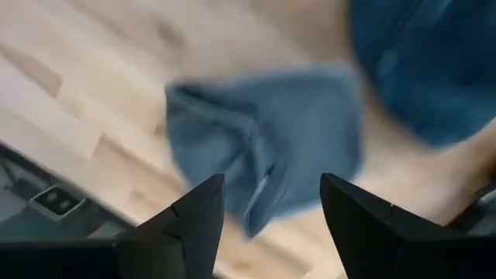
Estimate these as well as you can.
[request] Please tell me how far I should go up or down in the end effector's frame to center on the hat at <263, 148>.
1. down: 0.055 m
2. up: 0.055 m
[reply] 1.
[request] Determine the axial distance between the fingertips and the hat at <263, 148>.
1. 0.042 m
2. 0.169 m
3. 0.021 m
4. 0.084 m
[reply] 2.
